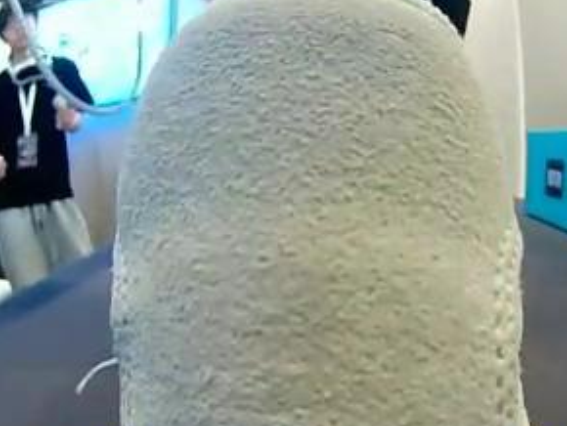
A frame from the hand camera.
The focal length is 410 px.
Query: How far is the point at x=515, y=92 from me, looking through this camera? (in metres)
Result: It's roughly 1.641 metres from the lens.
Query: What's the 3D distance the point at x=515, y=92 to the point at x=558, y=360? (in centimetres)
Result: It's about 184.9 centimetres.
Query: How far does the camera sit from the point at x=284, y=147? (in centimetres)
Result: Approximately 5.5 centimetres.
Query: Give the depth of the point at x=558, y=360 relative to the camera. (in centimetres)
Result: The depth is 17.1 centimetres.
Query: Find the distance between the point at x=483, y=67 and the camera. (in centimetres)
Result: Close to 158.3 centimetres.
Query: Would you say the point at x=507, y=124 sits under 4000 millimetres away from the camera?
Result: yes
